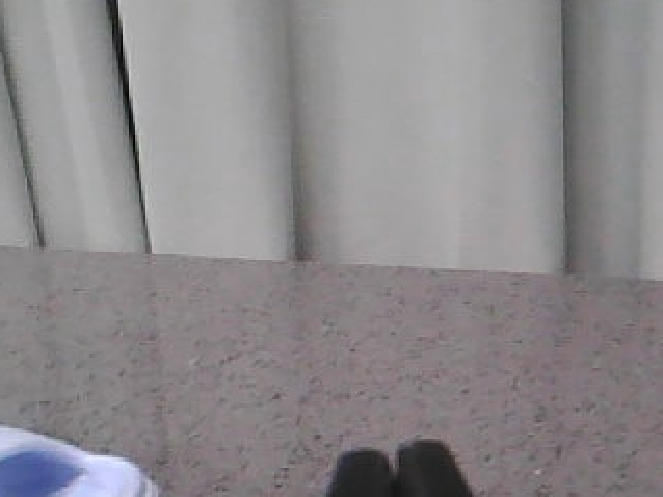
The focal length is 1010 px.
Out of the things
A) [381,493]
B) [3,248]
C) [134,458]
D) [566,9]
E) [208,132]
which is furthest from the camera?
[3,248]

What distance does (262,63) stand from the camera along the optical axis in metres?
0.60

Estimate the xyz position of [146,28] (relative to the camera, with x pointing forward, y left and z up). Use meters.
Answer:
(0.604, 0.108, 0.129)

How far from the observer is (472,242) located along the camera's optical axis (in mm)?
609

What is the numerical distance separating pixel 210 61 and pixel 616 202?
254mm

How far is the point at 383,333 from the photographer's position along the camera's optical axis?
54.0 centimetres

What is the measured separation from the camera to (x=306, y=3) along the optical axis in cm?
60.8

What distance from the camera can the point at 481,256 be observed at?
61.1 centimetres

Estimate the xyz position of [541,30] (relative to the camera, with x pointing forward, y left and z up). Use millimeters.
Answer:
(559, -117, 121)

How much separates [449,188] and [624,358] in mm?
158

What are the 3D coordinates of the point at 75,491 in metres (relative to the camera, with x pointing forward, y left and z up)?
(0.309, 0.076, -0.072)

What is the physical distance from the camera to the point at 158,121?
24.64 inches

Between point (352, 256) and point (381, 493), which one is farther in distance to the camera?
point (352, 256)

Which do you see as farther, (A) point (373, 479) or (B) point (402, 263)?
(B) point (402, 263)

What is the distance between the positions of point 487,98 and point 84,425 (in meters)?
0.28

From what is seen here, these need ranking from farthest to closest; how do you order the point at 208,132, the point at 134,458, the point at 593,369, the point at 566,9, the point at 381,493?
the point at 208,132 → the point at 566,9 → the point at 593,369 → the point at 134,458 → the point at 381,493

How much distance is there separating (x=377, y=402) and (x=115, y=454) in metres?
0.12

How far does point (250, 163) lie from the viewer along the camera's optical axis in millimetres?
624

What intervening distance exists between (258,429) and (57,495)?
15.4 cm

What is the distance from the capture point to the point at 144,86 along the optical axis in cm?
61.9

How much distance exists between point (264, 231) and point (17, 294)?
14.9 cm

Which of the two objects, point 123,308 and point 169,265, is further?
point 169,265

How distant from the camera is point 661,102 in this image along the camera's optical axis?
22.10 inches
